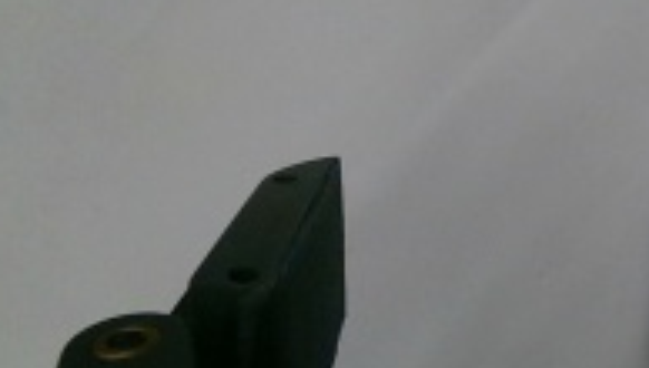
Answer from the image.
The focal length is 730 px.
Would you say the spot at pixel (510, 212) sits under 20 inches away from the camera? Yep.
Taking depth into account, what's the distance between the spot at pixel (219, 209) and the spot at pixel (510, 212)? 3.3 inches.
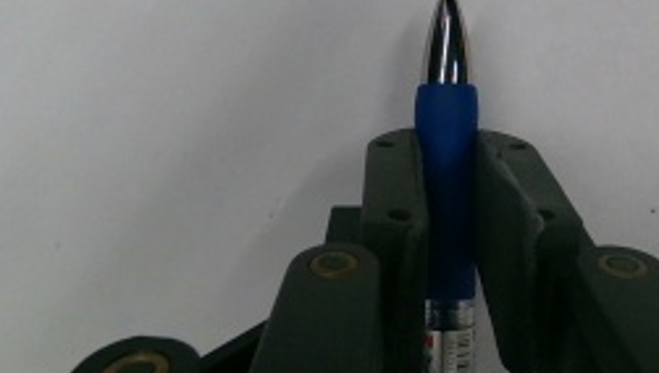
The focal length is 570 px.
Would you say the blue pen @ (447, 140) sits under 8 inches away from the camera? Yep.
Taking depth into account, what's the distance between the blue pen @ (447, 140) and the spot at pixel (66, 93)? 3.4 inches.
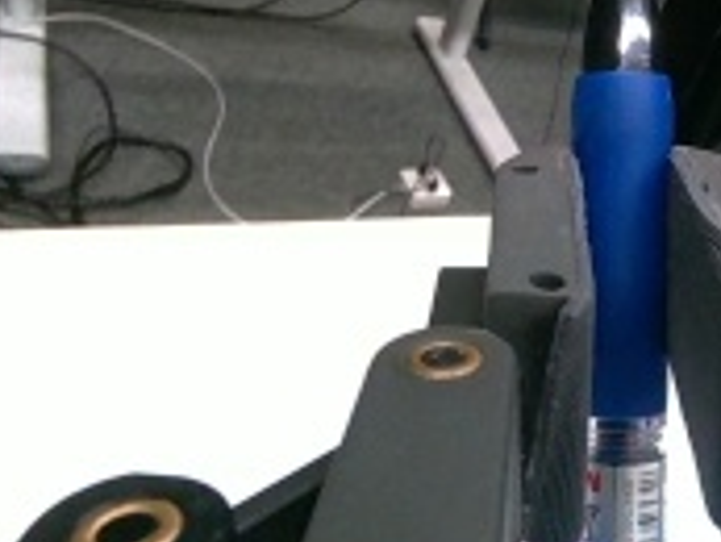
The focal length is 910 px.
Would you say the blue pen @ (623, 239) sits under 2.4 inches away from the camera? Nope.
Taking depth into account, what's the distance between the spot at pixel (306, 231) and the blue pen @ (623, 239)? 11.9 inches.
